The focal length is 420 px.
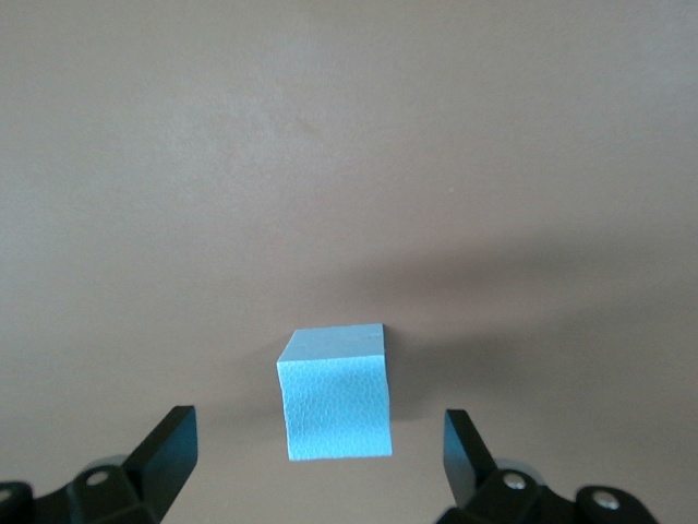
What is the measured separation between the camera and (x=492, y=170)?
10.53 inches

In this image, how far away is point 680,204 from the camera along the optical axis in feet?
0.867

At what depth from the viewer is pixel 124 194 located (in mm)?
281

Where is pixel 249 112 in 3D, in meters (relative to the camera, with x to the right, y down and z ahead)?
(-0.066, -0.097, 0.270)

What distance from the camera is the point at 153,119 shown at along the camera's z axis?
0.274m

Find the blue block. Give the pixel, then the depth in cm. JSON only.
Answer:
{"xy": [335, 393], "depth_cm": 22.3}

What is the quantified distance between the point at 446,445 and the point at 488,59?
0.742 feet

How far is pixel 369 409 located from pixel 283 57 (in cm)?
21.8

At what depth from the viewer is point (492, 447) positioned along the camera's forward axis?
29.3cm

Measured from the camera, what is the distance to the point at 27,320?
0.297 m

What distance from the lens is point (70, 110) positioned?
0.276m

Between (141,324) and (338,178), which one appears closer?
(338,178)

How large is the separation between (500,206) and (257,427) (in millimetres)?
224

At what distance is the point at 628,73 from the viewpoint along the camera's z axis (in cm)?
25.5

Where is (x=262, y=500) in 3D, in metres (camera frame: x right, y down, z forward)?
(-0.066, 0.173, 0.307)

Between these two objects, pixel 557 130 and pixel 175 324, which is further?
pixel 175 324

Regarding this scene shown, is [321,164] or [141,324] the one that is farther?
[141,324]

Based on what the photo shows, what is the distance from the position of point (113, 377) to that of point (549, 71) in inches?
14.00
